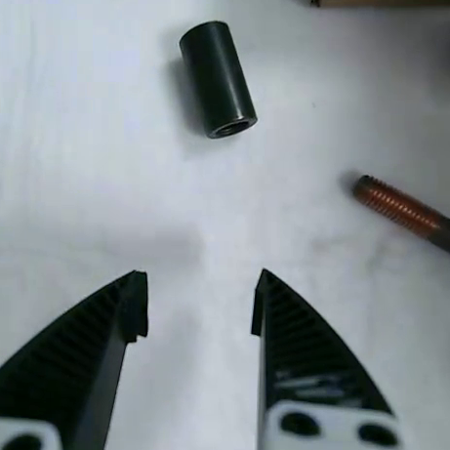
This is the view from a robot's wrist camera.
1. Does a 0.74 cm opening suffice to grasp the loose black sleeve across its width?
No
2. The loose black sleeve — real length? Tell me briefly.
4.0 cm.
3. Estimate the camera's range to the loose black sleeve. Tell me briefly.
Close to 15.2 cm.
